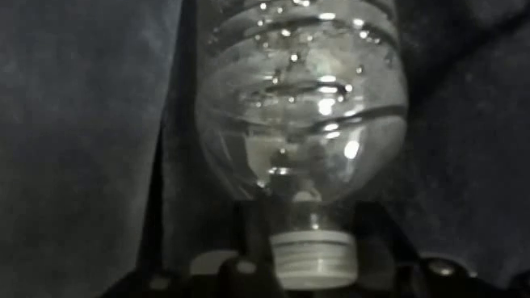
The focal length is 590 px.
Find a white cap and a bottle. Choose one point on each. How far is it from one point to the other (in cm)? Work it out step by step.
White cap: pixel (313, 252), depth ≈ 14.8 cm
Bottle: pixel (335, 109), depth ≈ 15.4 cm
Difference across the image ≈ 3.7 cm
Depth difference = 15.4 − 14.8 = 0.6 cm
Straight-line distance = √(difference across the image² + depth difference²) = √(3.7² + 0.6²) = 3.7 cm
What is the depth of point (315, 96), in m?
0.154
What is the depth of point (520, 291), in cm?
11.6
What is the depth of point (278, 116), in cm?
15.5
